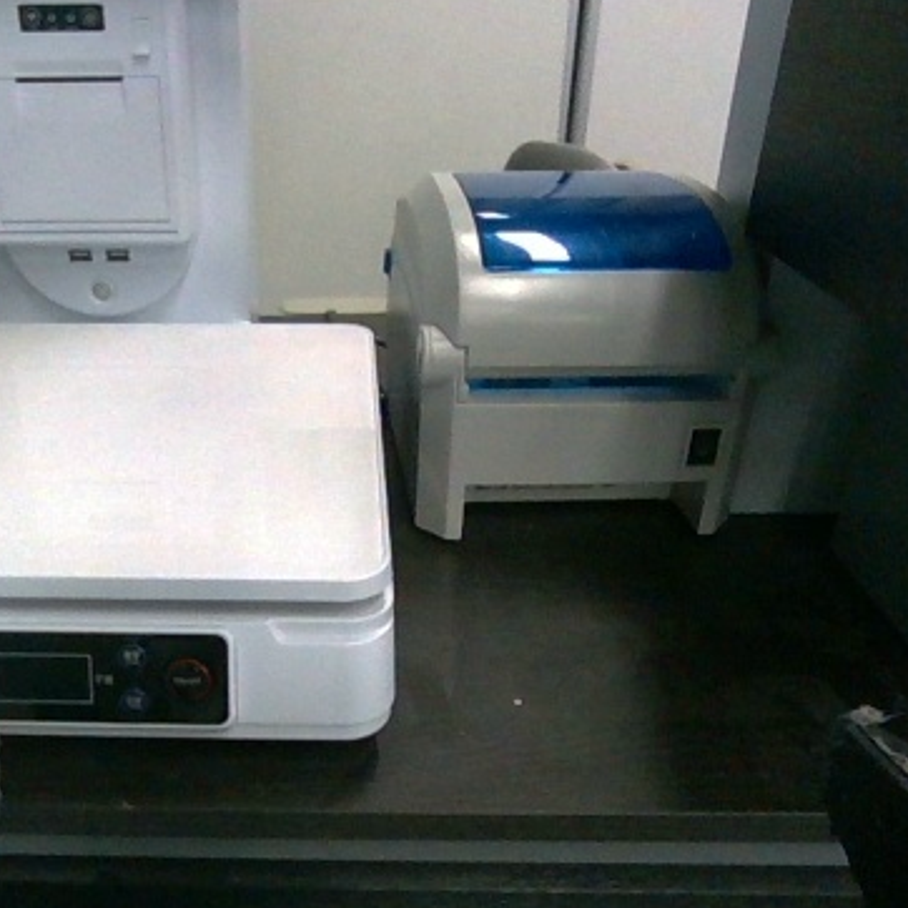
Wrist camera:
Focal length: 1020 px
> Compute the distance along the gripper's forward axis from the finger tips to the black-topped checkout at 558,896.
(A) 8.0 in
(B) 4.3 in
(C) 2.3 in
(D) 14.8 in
A
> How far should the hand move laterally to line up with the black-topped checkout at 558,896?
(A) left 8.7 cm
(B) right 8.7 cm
B
